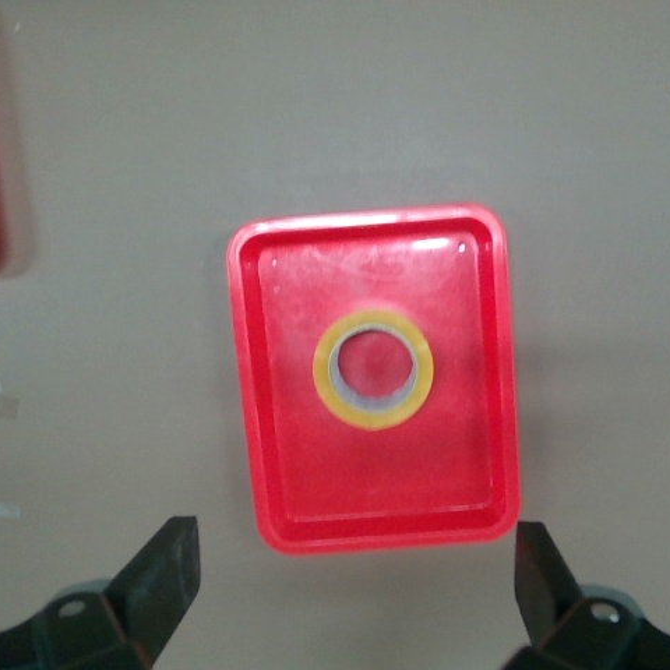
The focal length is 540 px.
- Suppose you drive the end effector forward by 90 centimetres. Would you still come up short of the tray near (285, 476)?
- no
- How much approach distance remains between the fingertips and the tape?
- about 34.0 centimetres
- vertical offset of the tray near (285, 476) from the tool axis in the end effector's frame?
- down: 13.0 centimetres
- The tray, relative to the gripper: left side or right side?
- left
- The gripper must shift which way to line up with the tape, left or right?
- left
